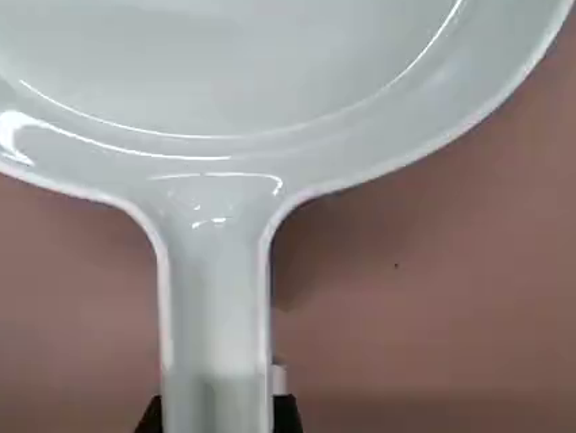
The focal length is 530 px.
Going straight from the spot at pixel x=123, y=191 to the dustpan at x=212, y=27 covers 7.6 cm.
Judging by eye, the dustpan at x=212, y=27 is 18.5 cm from the camera.
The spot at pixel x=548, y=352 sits 26.1 cm from the camera.
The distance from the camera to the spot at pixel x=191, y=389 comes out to 13.0 cm.
